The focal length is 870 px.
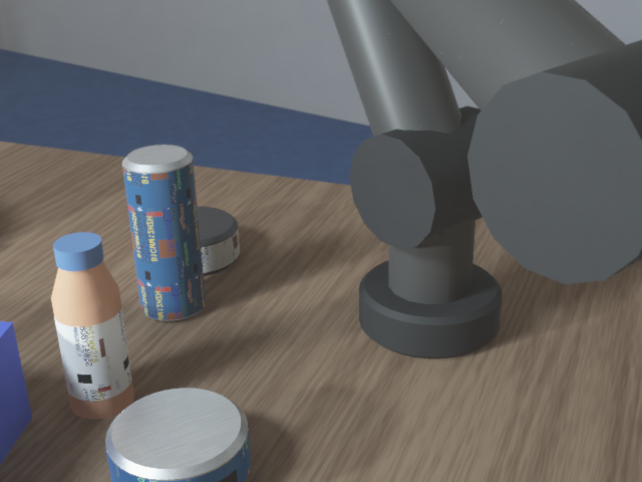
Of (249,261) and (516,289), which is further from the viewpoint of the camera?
(249,261)

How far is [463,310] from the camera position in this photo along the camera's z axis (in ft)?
2.062

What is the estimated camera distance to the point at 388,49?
591 mm

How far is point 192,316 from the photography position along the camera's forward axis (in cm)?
69.2

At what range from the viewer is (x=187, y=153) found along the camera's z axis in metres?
0.653

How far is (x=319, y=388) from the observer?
606 mm

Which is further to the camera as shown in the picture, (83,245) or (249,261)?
(249,261)

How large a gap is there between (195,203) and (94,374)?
16.2 centimetres

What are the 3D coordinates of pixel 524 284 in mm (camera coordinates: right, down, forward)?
(170, 37, 734)

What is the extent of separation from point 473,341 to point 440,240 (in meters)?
0.080

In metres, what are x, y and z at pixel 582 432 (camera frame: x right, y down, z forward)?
(0.166, 0.121, 0.559)

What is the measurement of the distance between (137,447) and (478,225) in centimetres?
45.1

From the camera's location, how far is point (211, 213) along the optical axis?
2.609 feet

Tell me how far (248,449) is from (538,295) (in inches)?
12.15

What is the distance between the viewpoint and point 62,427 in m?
0.570

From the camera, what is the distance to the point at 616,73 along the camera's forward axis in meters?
0.316

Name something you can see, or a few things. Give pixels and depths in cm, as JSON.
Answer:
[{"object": "bottle", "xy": [90, 328], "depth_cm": 54.7}, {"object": "can", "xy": [165, 232], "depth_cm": 65.0}]
